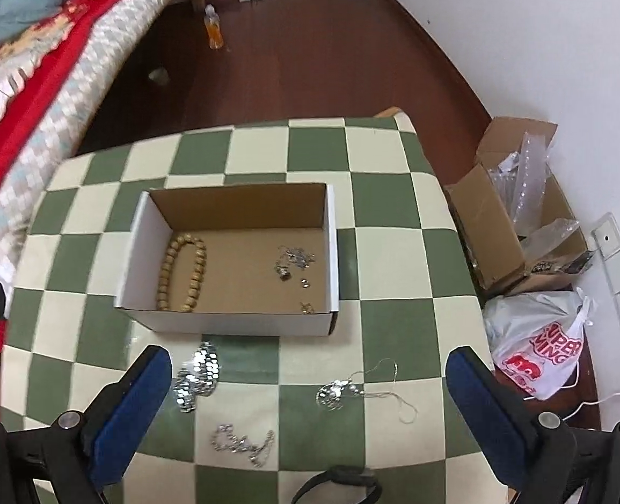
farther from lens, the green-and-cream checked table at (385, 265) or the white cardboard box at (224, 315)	the green-and-cream checked table
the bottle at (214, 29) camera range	125.5 centimeters
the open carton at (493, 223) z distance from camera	67.5 centimeters
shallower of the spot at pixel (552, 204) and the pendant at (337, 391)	the pendant at (337, 391)
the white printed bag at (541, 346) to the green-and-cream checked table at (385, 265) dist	47.5 centimeters
